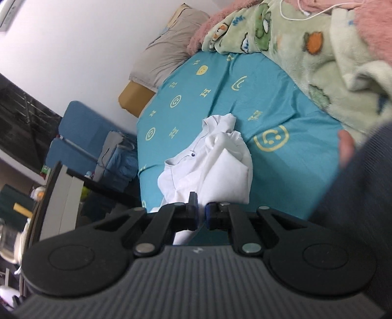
Query: Is it the case that the green cartoon blanket near (306, 49) lies farther from the camera than pixel (184, 138)?
Result: nope
Query: Which is more close to camera, pixel (177, 107) or pixel (71, 62)?
Result: The nearer one is pixel (177, 107).
Query: What depth would a depth sensor at the camera report for pixel (141, 142) in millimetres?
Result: Its depth is about 917 millimetres.
Query: depth from camera for pixel (106, 163)
Report lengths in millimetres.
Result: 1158 millimetres, roughly.
